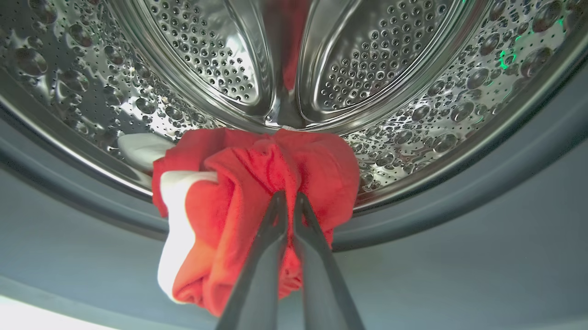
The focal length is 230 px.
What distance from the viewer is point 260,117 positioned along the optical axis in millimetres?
407

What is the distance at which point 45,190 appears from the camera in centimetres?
11.8

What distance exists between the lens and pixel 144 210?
0.148 m

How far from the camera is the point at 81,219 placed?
0.124 meters

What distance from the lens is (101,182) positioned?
0.457ft

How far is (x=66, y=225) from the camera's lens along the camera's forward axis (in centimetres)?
11.9

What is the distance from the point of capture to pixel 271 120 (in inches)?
16.11

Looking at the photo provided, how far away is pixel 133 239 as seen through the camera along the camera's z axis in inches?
5.51

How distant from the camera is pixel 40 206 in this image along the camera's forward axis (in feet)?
0.369
